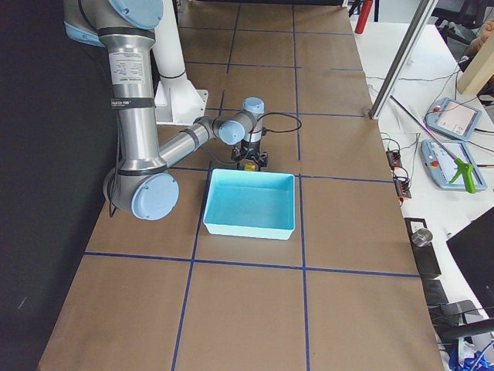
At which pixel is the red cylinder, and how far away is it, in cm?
(364, 13), 201.3 cm
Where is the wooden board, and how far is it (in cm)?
(482, 70), 159.2 cm
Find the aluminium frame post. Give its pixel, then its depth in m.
(424, 12), 1.017 m
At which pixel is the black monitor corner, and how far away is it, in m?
(472, 247), 0.901 m
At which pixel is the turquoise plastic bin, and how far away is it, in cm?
(254, 204), 114.9 cm
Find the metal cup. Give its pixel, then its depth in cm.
(422, 236), 109.3 cm
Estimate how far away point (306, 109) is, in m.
1.480
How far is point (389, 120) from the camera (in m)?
1.587
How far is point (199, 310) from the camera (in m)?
0.930
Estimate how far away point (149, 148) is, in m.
0.657
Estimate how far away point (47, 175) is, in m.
0.940
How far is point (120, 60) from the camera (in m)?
0.594
